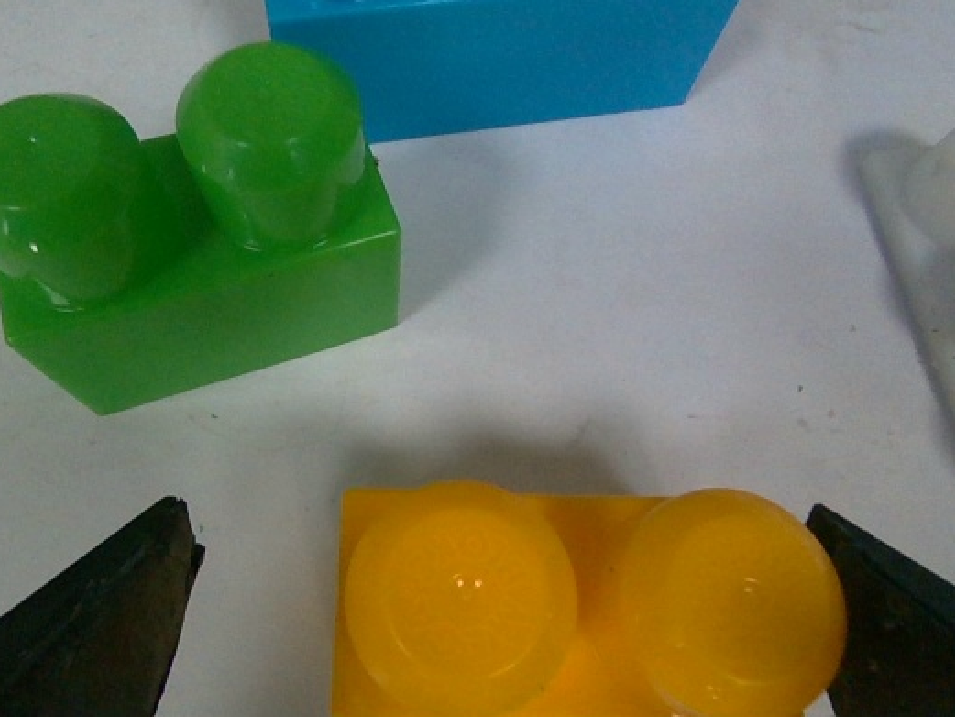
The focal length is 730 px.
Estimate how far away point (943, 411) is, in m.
0.15
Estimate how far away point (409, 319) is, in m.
0.15
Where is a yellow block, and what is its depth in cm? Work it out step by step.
Position in the image: (499, 609)
Edges: (337, 602), (843, 609)
Size in the image = sqrt((843 - 337)**2 + (609 - 602)**2) = 506 px
Real size ~ 5.7 cm
Depth = focal length * real size / size in the image = 730 * 5.7 / 506 = 8.2 cm
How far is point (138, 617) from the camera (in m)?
0.08
